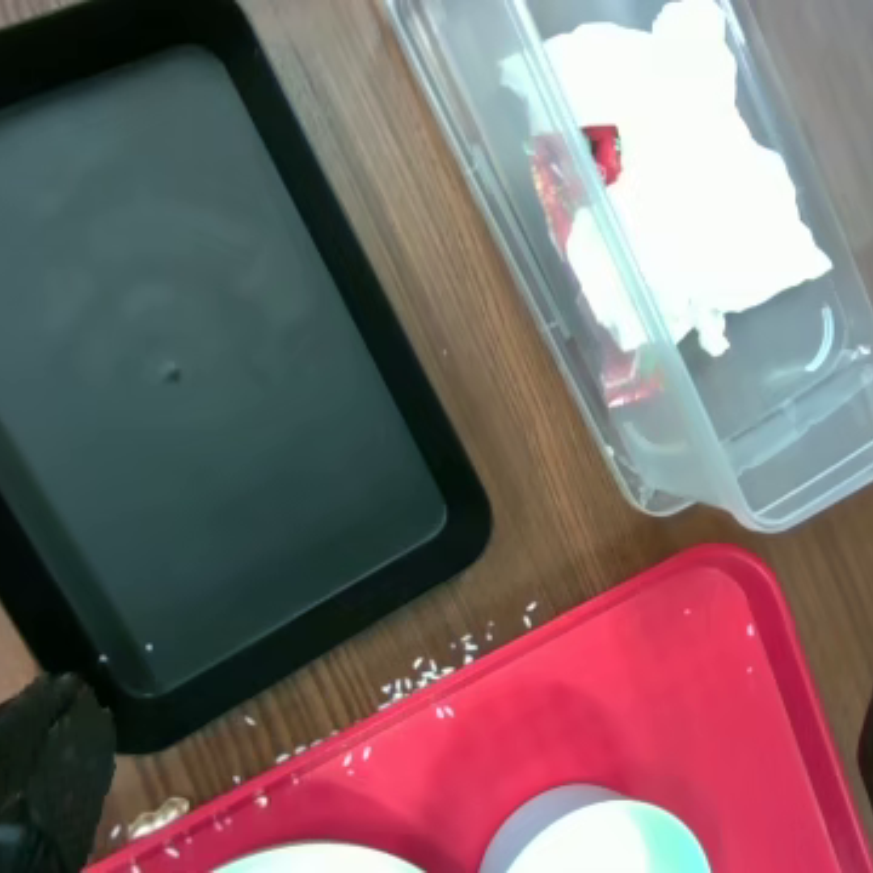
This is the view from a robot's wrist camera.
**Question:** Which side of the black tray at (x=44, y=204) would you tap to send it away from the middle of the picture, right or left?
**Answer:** right

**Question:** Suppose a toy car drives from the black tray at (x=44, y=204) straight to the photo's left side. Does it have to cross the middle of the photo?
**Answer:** no

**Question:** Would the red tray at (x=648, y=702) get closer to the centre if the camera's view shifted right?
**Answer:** yes

